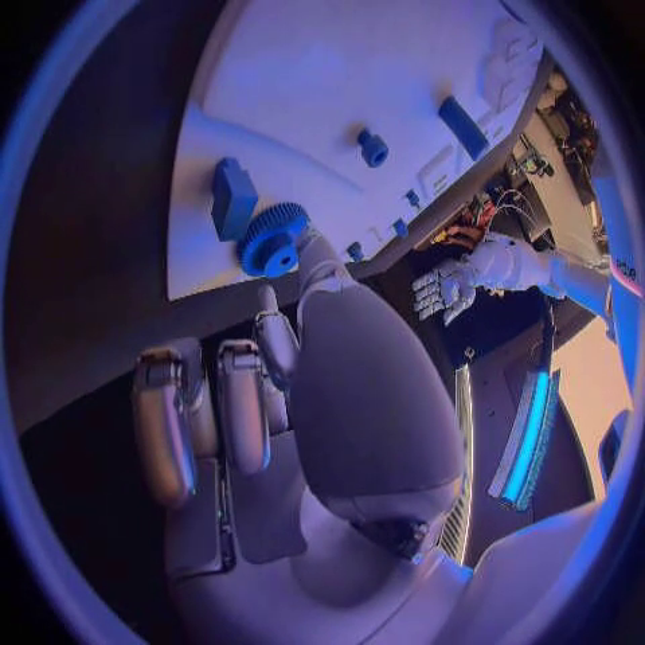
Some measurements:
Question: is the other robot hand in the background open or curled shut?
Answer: partly curled

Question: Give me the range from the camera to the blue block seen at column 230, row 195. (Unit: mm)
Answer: Approximately 57 millimetres.

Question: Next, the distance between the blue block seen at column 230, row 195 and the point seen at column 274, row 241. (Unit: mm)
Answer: My estimate is 59 millimetres.

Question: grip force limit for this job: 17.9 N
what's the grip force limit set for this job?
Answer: the grip force limit is 17.9 N.

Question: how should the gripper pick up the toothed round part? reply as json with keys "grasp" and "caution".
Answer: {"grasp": "pinch it gently by opposite sides of the rim", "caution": "avoid knocking the block right beside it"}

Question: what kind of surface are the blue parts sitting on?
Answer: a pale, smooth board with molded recesses

